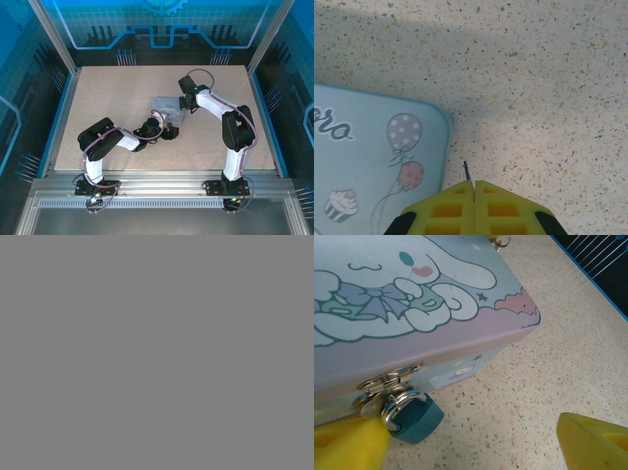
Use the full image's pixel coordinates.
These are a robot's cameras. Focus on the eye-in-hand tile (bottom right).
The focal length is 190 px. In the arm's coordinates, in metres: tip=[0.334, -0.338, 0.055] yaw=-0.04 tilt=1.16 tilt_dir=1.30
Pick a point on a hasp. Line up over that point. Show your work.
Hasp: at (387, 381)
Going straight down, the gripper lands at: (444, 438)
Error right in the image ≈ -0.043 m
Error up in the image ≈ 0.002 m
Image right, in the arm's axes = (cos(yaw), sin(yaw)) = (cos(-0.04), sin(-0.04)) = (0.999, -0.040)
Image up, in the arm's axes = (-sin(yaw), cos(yaw)) = (0.040, 0.999)
Move = error right * image right + error up * image up = -0.043 * (0.999, -0.040) + 0.002 * (0.040, 0.999) = (-0.043, 0.004) m
New position = tip + move = (0.334, -0.338) + (-0.043, 0.004) = (0.291, -0.334) m
Length of the move = sqrt((-0.043)^2 + 0.004^2) = 0.043 m
Lined up before the move (within 0.02 m)? 0.043 >= 0.02, so no
